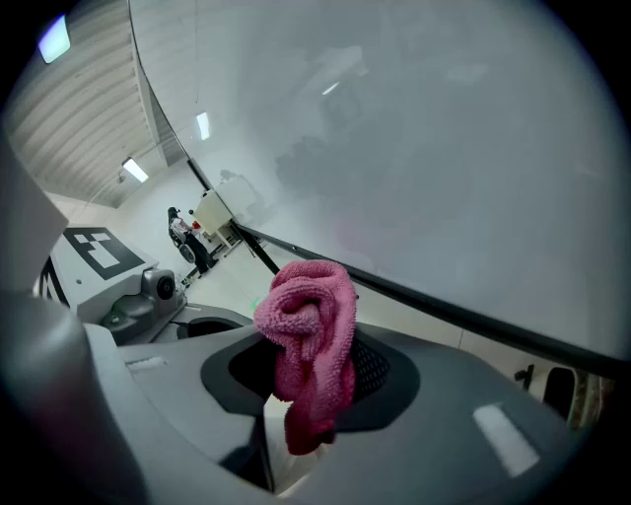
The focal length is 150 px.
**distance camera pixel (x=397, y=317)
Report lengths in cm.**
74.2

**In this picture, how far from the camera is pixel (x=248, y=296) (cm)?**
165.8

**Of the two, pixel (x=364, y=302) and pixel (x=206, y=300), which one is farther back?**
pixel (x=206, y=300)

